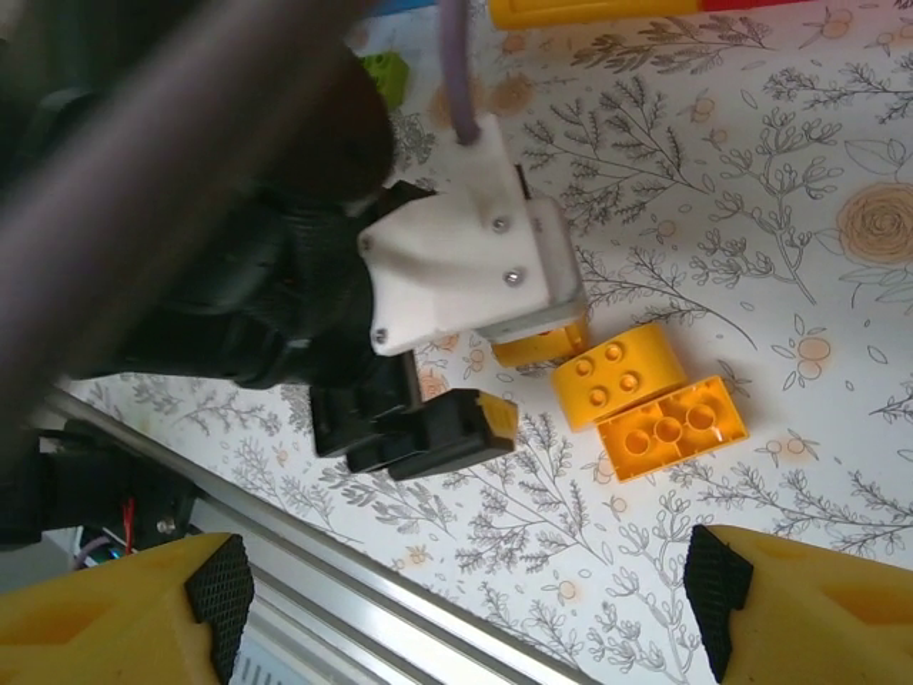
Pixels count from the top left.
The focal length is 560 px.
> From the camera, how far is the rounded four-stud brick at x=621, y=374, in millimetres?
264 mm
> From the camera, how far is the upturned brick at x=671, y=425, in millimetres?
267 mm
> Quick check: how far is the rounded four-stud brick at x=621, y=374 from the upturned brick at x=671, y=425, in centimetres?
3.6 cm
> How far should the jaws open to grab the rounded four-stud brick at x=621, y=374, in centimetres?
3.3 cm
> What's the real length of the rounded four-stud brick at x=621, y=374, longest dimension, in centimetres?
5.9 cm
